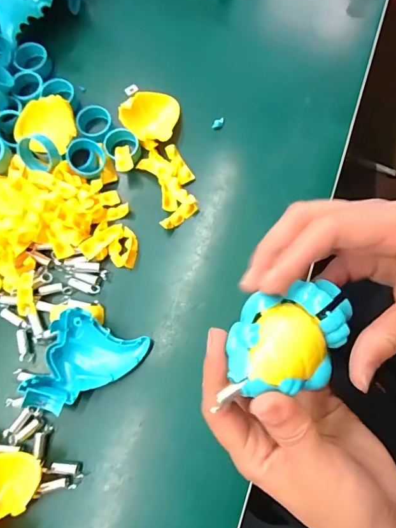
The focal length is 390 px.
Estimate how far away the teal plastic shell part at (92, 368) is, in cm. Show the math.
Edge pixels: (83, 309), (31, 408)
Physical span ≈ 7.1 cm
Span in the image = √((83 - 31)² + (408 - 309)²) = 112 px
Depth = focal length × physical span / span in the image = 390 × 7.1 / 112 = 24.7 cm
